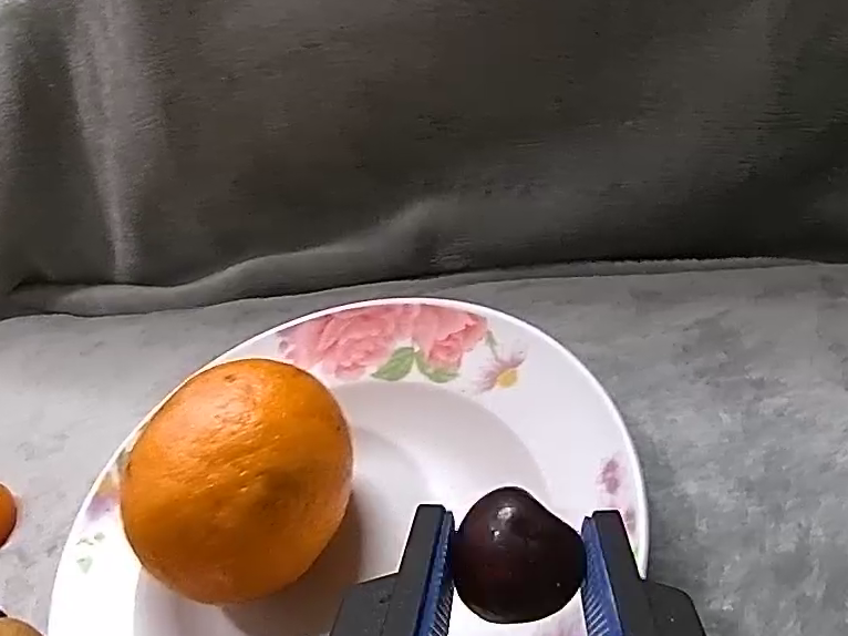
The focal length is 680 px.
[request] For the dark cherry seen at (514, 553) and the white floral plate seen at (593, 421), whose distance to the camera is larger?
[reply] the white floral plate
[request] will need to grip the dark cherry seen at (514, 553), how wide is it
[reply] around 0.024 meters
